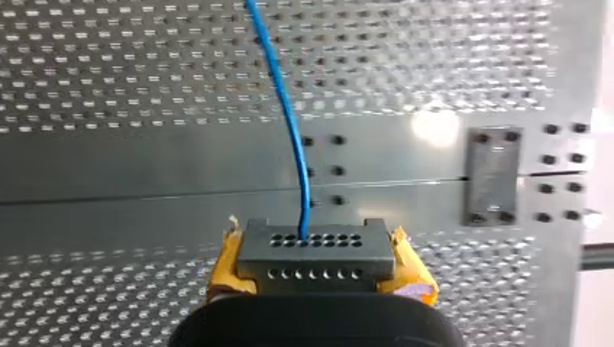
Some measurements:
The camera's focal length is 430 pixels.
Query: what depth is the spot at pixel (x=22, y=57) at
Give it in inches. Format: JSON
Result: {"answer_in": 15.3}
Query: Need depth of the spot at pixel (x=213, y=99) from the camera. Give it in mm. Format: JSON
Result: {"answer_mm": 404}
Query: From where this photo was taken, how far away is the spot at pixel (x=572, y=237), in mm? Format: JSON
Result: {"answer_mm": 455}
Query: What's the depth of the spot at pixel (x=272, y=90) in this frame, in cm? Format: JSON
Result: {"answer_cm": 40.6}
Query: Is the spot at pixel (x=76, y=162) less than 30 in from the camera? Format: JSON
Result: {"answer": true}
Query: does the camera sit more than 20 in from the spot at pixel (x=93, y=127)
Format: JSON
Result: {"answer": false}
